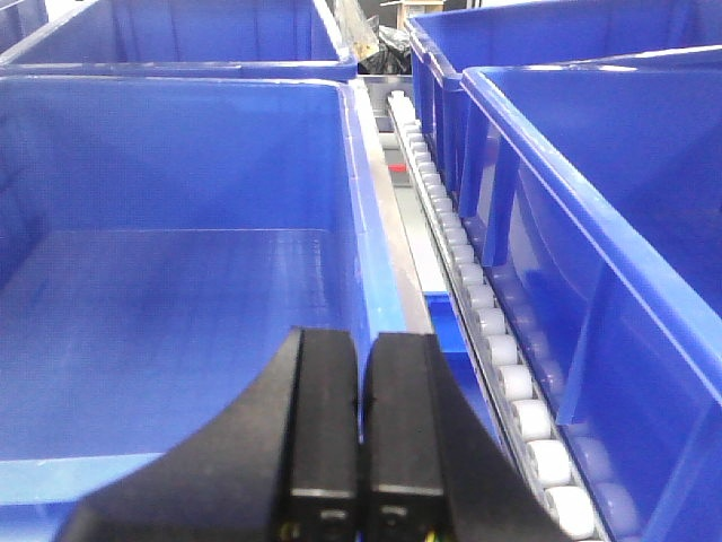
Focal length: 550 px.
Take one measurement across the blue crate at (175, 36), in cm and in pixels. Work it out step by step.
Real size ≈ 36.8 cm
Endpoints: (36, 33), (342, 40)
Apparent size = sqrt((342 - 36)^2 + (40 - 33)^2) = 306 px
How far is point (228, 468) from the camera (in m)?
0.072
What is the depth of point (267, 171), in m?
0.564
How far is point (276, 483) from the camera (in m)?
0.069
